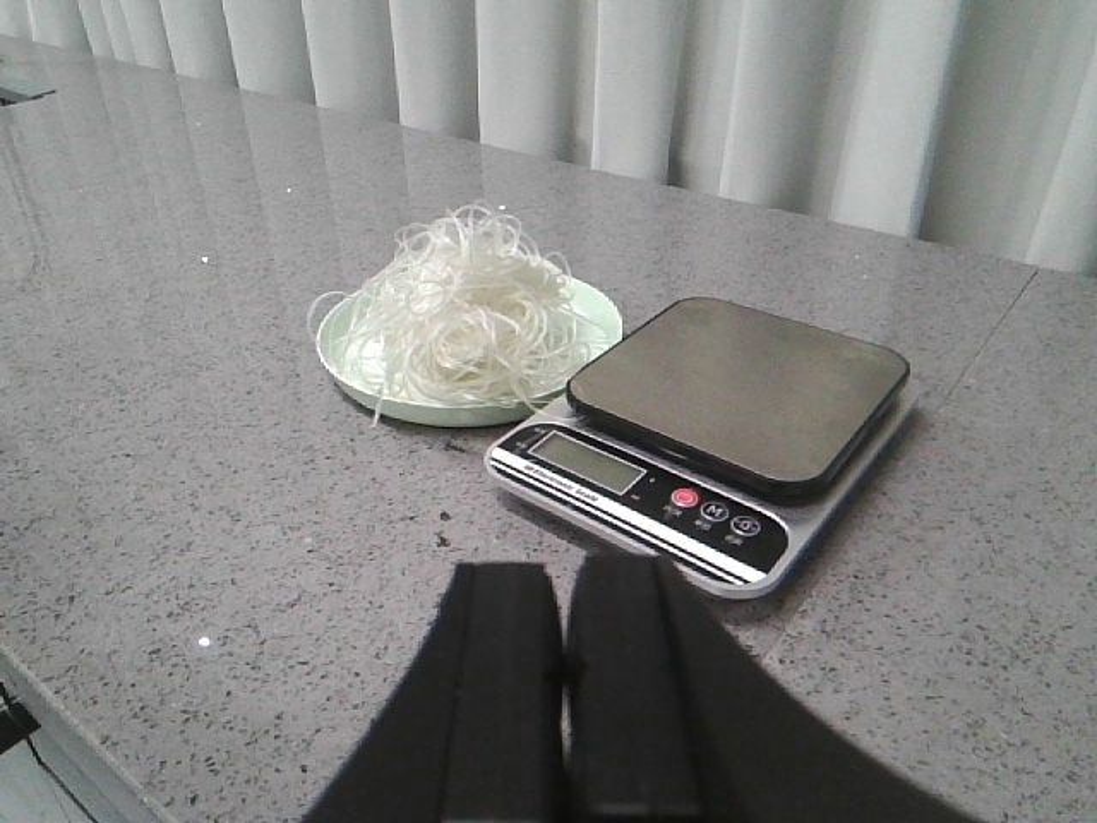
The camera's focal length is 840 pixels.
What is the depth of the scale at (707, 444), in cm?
40.8
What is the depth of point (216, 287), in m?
0.599
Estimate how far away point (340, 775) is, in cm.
7.0
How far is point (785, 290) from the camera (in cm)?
59.3
